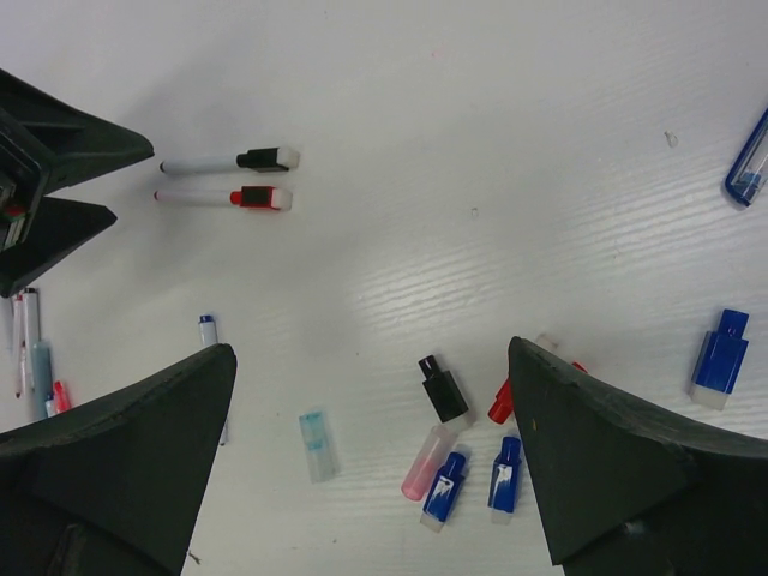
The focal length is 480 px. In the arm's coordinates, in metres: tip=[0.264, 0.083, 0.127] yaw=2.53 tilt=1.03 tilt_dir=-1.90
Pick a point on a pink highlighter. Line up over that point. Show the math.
Pink highlighter: at (436, 449)
Where the gripper would land: (464, 344)
Offset right in the picture: about -0.017 m
Offset up in the picture: about -0.054 m
Picture right, in the arm's axes = (cos(yaw), sin(yaw)) = (cos(2.53), sin(2.53)) = (-0.819, 0.574)
Picture up, in the arm's axes = (-sin(yaw), cos(yaw)) = (-0.574, -0.819)
Move = offset right * picture right + offset up * picture up = -0.017 * (-0.819, 0.574) + (-0.054) * (-0.574, -0.819) = (0.045, 0.034) m
New position = tip + move = (0.264, 0.083) + (0.045, 0.034) = (0.309, 0.117) m
Distance to move = sqrt(0.045^2 + 0.034^2) = 0.056 m
Already lined up (within 0.02 m)? 0.056 >= 0.02, so no
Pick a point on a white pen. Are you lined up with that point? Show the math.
White pen: at (211, 333)
Where the gripper would land: (464, 344)
Offset right in the picture: about -0.166 m
Offset up in the picture: about 0.008 m
Picture right, in the arm's axes = (cos(yaw), sin(yaw)) = (cos(2.53), sin(2.53)) = (-0.819, 0.574)
Picture up, in the arm's axes = (-sin(yaw), cos(yaw)) = (-0.574, -0.819)
Move = offset right * picture right + offset up * picture up = -0.166 * (-0.819, 0.574) + 0.008 * (-0.574, -0.819) = (0.131, -0.102) m
New position = tip + move = (0.264, 0.083) + (0.131, -0.102) = (0.395, -0.019) m
Distance to move = sqrt(0.131^2 + (-0.102)^2) = 0.166 m
Lined up (within 0.02 m)? 0.166 >= 0.02, so no
